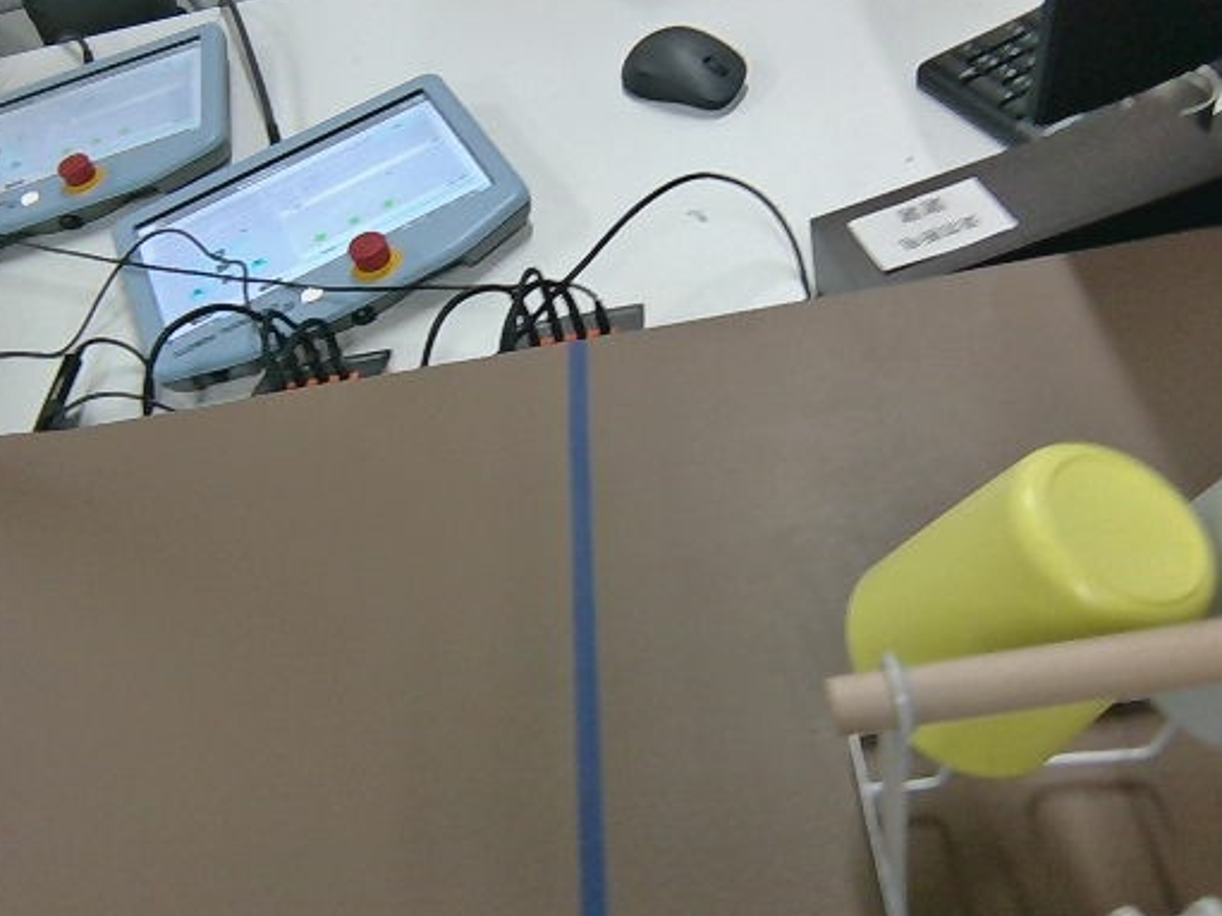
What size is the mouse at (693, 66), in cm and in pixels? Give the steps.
Actual size ~ 9.7 cm
Edges: (627, 55), (744, 76)
Apparent size = sqrt((744 - 627)**2 + (76 - 55)**2) = 119 px
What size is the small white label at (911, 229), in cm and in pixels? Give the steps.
Actual size ~ 8.1 cm
Edges: (863, 246), (997, 202)
Apparent size = sqrt((997 - 863)**2 + (246 - 202)**2) = 141 px
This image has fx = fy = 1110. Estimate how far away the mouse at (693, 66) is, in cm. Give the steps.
Distance = focal length * actual size / apparent size = 1110 * 9.7 / 119 = 90.5 cm
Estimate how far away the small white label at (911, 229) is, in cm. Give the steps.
Distance = focal length * actual size / apparent size = 1110 * 8.1 / 141 = 63.8 cm
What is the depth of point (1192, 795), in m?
0.377
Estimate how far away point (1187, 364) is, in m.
0.493
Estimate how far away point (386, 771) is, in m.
0.455
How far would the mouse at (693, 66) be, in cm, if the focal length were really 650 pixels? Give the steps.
Distance = focal length * actual size / apparent size = 650 * 9.7 / 119 = 53.0 cm
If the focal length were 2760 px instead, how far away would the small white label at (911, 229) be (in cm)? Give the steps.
Distance = focal length * actual size / apparent size = 2760 * 8.1 / 141 = 158.6 cm
